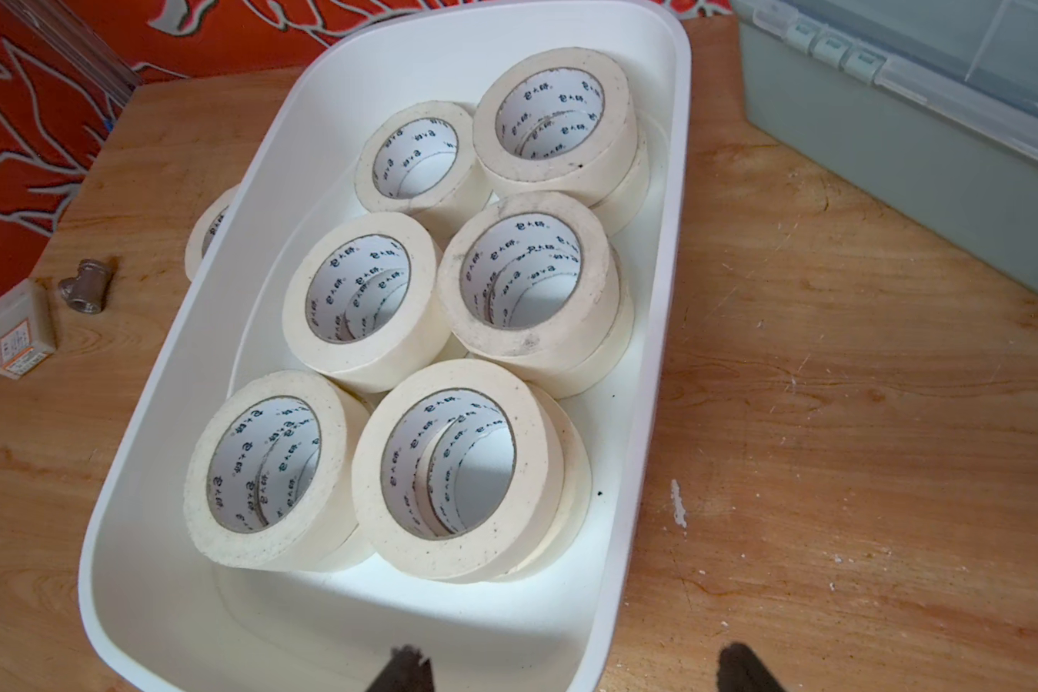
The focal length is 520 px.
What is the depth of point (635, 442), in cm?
24.7
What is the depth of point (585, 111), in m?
0.410
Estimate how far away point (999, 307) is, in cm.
32.0
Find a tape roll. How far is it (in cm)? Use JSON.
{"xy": [270, 498], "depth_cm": 36.0}
